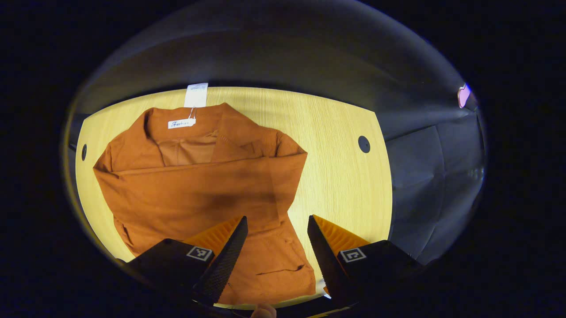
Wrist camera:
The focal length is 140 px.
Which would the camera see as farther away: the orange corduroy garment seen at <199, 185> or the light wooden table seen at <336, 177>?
The light wooden table
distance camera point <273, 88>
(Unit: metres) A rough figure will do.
0.31 m
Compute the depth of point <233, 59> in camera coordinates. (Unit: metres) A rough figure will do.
0.19 m
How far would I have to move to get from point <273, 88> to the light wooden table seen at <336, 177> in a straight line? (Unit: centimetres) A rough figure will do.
29 cm
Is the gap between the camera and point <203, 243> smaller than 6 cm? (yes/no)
No
